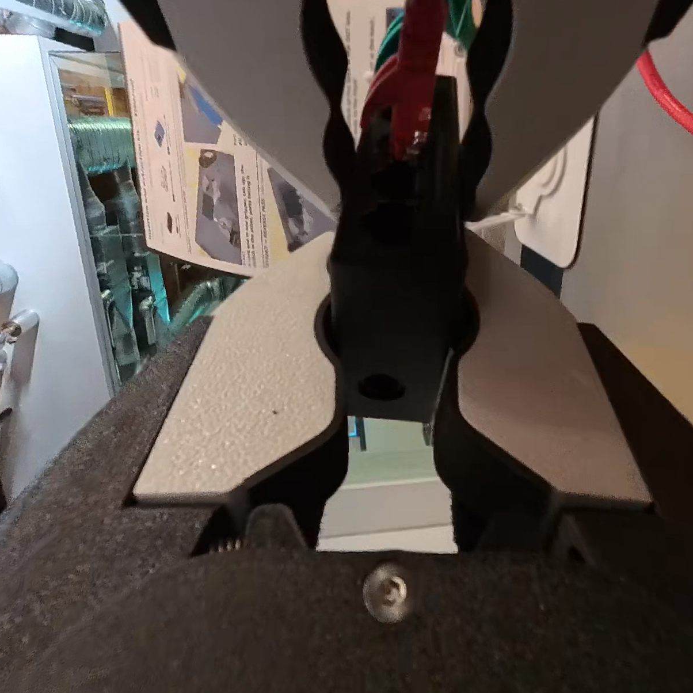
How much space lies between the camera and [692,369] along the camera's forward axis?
314mm

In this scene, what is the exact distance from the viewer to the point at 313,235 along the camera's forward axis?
1.603ft

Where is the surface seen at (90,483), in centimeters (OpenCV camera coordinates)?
(-3.4, 1.7, 7.2)

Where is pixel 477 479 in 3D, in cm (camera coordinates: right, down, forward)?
(2.0, 1.9, 7.3)

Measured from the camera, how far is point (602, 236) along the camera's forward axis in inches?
15.83

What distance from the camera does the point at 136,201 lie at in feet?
14.19

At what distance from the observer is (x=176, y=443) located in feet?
0.25

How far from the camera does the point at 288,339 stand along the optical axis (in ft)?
0.30

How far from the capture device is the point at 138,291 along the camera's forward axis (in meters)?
4.50

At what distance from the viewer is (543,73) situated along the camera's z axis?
0.07m

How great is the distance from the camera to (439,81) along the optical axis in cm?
10.6

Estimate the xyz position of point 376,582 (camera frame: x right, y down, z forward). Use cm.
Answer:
(0.4, 2.5, 5.6)
